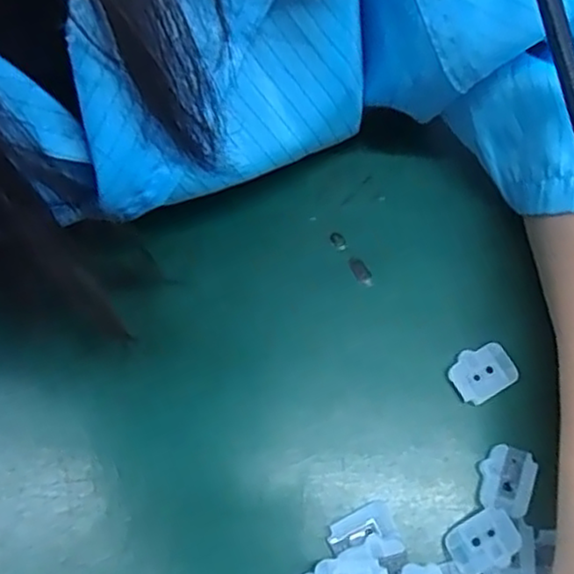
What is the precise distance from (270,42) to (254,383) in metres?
0.108

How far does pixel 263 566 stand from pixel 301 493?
0.025 meters

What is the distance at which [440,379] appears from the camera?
232mm

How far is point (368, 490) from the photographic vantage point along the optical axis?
0.723ft

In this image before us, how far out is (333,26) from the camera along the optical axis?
20.1cm

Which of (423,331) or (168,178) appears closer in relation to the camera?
(168,178)

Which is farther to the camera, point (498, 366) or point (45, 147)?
point (498, 366)

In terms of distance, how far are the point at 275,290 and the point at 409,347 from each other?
2.02 inches

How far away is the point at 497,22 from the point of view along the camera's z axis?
0.188m

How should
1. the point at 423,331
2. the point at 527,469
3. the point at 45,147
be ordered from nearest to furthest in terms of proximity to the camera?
the point at 45,147 < the point at 527,469 < the point at 423,331

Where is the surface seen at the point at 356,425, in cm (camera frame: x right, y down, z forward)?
(2.4, 4.7, 22.9)

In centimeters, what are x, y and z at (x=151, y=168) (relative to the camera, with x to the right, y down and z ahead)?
(-3.9, -3.4, 20.0)

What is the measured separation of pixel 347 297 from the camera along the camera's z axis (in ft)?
0.797

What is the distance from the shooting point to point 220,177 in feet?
0.710

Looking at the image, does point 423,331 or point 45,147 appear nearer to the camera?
point 45,147

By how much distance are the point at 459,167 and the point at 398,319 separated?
0.203 feet

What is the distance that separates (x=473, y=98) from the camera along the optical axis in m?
0.223

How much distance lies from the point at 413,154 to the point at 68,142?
12.5 cm

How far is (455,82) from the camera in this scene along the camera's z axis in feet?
0.675

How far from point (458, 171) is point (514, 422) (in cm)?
9.3

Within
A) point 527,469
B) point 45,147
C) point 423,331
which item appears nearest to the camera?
point 45,147

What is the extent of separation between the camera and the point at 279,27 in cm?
20.2

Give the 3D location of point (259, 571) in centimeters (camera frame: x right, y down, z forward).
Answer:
(-0.9, 9.0, 21.3)
